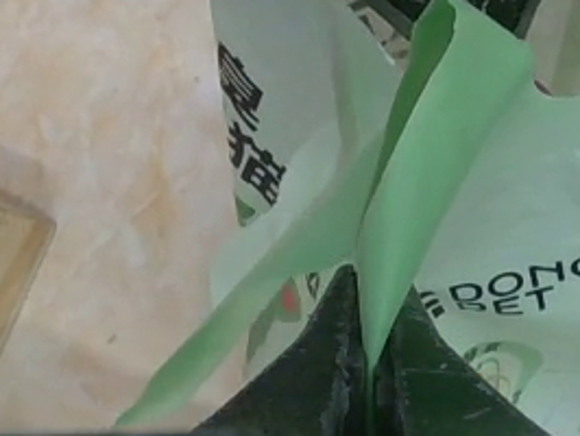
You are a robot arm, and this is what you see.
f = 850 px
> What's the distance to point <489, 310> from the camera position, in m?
0.175m.
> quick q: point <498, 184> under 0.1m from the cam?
No
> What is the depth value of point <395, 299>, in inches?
It's 4.7in away.
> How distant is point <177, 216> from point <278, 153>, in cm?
Approximately 24.5cm.
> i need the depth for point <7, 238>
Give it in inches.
The camera is 18.3in from point <7, 238>.
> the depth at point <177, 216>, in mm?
470mm from the camera.
